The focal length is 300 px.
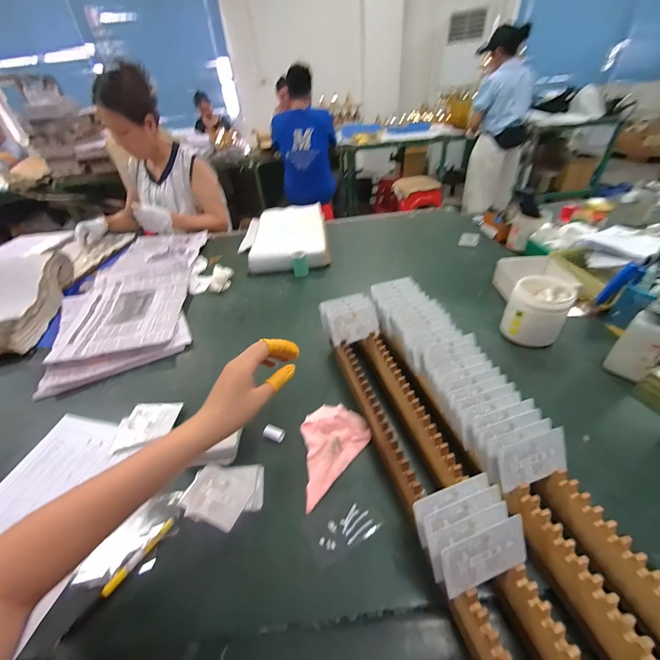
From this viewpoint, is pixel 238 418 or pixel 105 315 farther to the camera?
pixel 105 315

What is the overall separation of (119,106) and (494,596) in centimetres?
154.3

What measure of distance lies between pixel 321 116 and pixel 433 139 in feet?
2.84

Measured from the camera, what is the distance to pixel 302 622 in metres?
0.31

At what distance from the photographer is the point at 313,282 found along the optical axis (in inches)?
32.69

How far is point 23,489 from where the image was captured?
439 mm

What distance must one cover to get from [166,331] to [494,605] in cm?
72.7

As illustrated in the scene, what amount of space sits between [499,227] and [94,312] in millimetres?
1198

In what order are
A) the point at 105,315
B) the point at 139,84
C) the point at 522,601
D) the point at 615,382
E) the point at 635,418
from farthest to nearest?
the point at 139,84, the point at 105,315, the point at 615,382, the point at 635,418, the point at 522,601

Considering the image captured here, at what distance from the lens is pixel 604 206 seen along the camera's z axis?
1097 millimetres

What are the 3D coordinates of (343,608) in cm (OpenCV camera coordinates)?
(1.4, 29.5, 31.9)

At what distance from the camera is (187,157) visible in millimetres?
1122

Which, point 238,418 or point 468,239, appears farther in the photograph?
point 468,239

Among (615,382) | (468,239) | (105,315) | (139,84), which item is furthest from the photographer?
(139,84)

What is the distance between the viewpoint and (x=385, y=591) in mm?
324

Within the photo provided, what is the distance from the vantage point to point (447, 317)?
0.50 metres

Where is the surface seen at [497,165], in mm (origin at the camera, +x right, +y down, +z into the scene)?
(1173, -1153, 2104)

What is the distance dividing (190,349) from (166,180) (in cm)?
88.7

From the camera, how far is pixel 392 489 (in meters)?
0.39

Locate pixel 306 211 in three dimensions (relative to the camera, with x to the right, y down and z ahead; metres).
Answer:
(-0.088, -0.446, 1.130)

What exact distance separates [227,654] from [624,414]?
23.26 inches

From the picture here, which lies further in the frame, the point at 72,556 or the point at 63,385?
the point at 63,385

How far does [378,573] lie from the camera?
0.34 m
